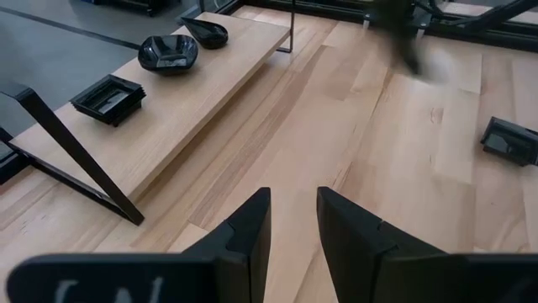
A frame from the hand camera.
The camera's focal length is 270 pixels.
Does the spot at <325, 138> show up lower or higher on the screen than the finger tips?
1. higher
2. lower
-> 1. higher
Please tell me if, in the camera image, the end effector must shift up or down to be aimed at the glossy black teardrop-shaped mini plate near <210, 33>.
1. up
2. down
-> 1. up
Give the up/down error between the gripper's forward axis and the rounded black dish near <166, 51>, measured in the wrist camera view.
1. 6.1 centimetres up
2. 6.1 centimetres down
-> 1. 6.1 centimetres up
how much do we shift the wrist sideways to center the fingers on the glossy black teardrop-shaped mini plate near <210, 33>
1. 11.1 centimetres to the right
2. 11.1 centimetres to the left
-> 2. 11.1 centimetres to the left
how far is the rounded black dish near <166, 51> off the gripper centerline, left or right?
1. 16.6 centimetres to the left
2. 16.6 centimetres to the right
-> 1. 16.6 centimetres to the left
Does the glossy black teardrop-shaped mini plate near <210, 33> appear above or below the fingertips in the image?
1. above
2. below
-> 1. above
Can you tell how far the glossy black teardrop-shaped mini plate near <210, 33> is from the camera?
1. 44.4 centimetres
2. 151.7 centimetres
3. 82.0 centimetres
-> 1. 44.4 centimetres
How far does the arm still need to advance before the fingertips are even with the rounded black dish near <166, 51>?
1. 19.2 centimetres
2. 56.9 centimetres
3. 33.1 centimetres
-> 3. 33.1 centimetres
